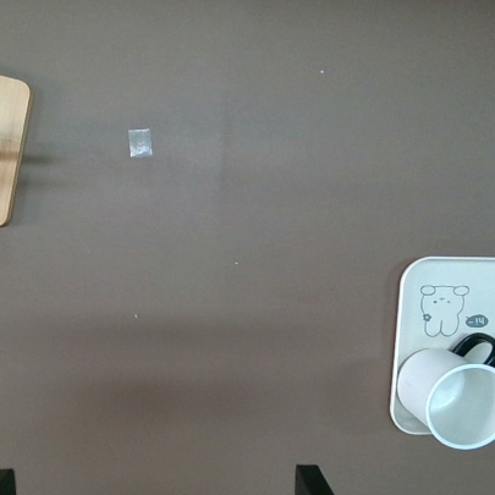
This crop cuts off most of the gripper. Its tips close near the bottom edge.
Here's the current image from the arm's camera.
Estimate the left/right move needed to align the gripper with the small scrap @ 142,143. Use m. left 0.042
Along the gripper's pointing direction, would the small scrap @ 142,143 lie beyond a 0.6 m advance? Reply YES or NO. NO
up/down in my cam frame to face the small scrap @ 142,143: up
